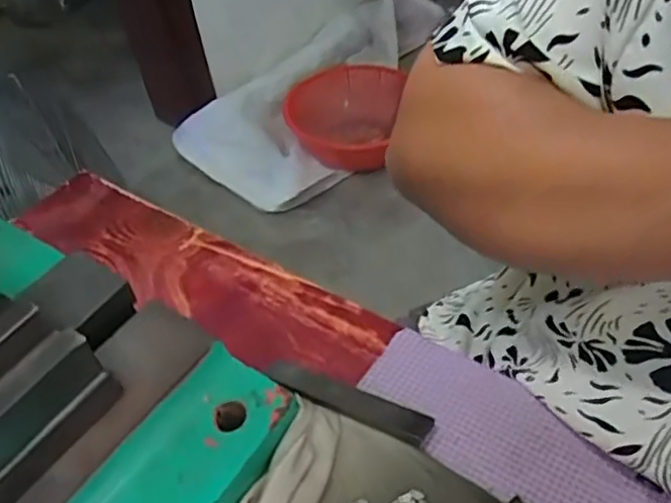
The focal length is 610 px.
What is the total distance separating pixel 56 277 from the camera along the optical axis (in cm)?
32.4

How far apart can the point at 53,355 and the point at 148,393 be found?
5.1cm

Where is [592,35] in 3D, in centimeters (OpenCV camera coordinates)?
(11.0, -9.2, 26.3)

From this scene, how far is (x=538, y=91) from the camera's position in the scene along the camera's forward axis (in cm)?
25.6

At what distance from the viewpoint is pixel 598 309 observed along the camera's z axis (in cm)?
27.3

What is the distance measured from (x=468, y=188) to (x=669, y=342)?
0.358 ft

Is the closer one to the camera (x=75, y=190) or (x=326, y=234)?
(x=75, y=190)

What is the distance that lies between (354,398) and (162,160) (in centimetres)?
149.5

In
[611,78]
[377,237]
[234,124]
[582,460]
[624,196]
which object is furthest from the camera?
[234,124]

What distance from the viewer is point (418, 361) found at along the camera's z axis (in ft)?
1.137

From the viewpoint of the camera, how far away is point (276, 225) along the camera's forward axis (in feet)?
4.866

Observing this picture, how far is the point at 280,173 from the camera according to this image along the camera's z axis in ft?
5.529

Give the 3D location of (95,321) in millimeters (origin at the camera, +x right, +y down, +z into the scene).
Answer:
(-122, 36, 311)

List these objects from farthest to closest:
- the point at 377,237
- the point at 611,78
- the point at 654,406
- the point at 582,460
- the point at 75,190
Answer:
the point at 377,237, the point at 75,190, the point at 582,460, the point at 654,406, the point at 611,78

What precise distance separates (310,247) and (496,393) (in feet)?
3.701

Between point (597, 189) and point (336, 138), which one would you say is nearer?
point (597, 189)

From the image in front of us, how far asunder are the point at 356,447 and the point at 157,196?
1379mm

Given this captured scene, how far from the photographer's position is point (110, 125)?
1726 mm

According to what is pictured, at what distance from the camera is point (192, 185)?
164.2cm

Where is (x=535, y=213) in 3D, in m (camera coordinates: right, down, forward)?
(0.074, -0.014, 0.229)

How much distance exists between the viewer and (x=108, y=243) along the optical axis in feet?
1.435

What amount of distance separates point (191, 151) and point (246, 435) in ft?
4.988

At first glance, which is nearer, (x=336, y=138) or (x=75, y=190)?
(x=75, y=190)
